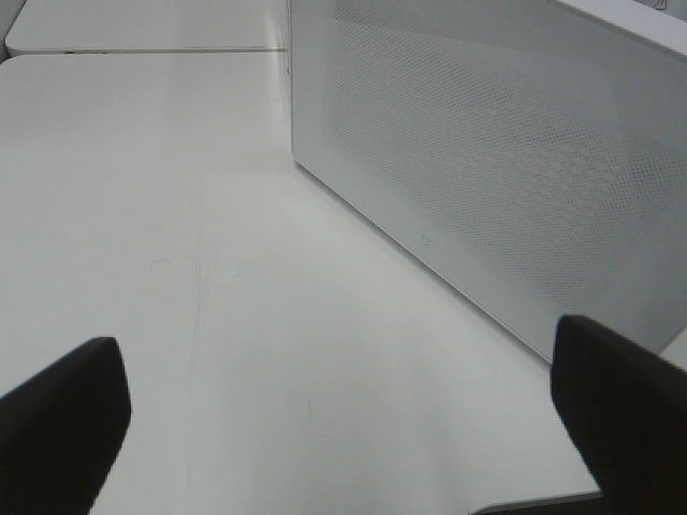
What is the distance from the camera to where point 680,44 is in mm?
229

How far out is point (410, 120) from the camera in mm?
381

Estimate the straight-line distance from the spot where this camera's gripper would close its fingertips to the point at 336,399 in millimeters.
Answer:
278

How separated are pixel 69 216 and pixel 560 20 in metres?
0.432

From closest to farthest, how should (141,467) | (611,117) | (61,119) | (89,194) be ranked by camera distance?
(611,117) → (141,467) → (89,194) → (61,119)

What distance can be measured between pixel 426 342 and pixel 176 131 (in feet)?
1.162

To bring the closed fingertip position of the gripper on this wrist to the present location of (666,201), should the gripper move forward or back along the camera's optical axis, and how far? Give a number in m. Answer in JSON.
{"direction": "forward", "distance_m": 0.145}

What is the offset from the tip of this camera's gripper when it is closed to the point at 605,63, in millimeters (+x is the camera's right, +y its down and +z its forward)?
(126, -112, 133)

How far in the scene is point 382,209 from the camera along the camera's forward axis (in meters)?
0.469

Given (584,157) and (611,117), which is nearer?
(611,117)

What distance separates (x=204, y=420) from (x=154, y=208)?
0.217 m

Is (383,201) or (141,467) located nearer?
(141,467)

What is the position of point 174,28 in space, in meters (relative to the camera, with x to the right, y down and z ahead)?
(-0.227, -0.280, 0.727)

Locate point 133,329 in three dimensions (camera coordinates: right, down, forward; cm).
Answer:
(-16.1, 7.4, 41.3)

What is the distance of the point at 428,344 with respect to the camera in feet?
1.375

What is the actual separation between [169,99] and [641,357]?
60.6cm

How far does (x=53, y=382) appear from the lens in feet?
0.314

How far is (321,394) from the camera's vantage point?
38.6 centimetres

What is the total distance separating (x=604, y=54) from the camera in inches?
9.89

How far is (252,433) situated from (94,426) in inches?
10.89

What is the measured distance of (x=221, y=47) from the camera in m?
0.699

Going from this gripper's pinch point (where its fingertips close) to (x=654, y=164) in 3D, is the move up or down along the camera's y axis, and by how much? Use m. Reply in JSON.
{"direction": "up", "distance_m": 0.065}

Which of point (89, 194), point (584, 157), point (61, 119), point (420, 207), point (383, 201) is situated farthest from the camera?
point (61, 119)

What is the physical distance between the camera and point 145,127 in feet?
1.909

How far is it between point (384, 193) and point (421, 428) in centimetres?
19.0

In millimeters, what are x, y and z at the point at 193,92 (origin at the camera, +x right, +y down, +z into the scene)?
(-174, -167, 630)

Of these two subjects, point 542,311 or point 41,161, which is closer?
point 542,311
